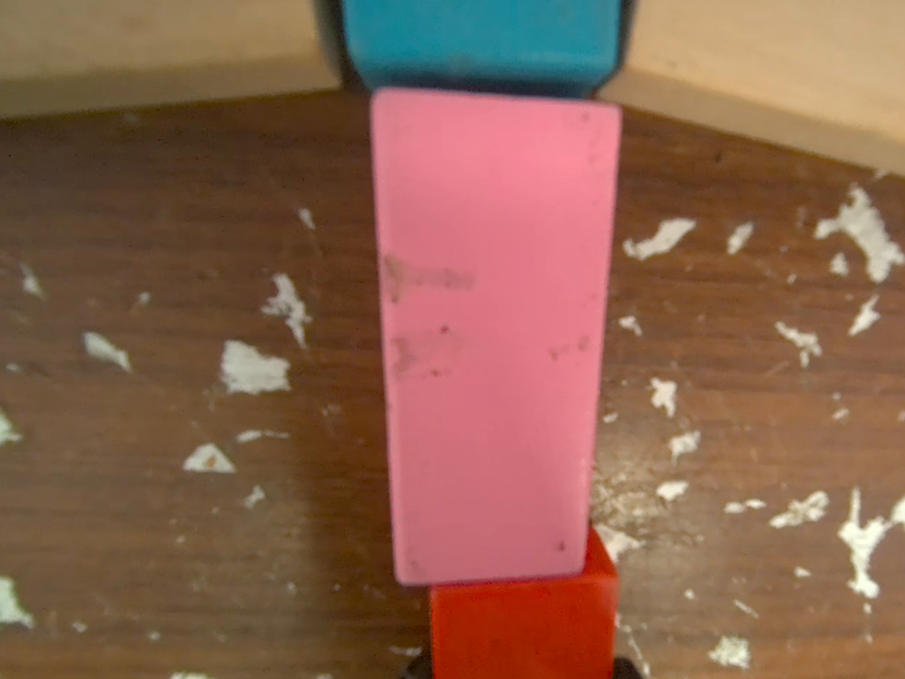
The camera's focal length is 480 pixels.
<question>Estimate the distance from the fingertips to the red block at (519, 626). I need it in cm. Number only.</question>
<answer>2.7</answer>
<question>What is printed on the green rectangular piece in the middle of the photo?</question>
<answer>The rectangular piece in the middle is pink, not green, and it has only dark smudges rather than any print.</answer>
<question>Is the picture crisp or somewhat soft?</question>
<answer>Somewhat soft and blurry</answer>
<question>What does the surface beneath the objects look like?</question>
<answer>It is a brown wood-grain surface with scattered whitish patches that look like chipped or worn spots.</answer>
